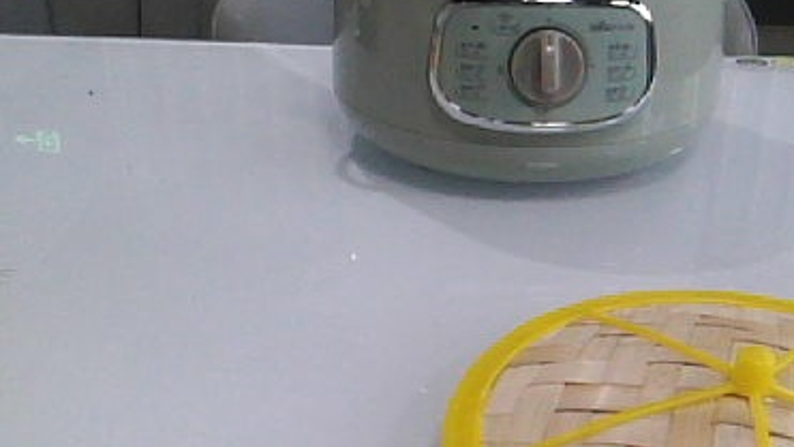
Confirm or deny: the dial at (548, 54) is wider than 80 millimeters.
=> no
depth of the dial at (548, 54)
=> ~548 millimeters
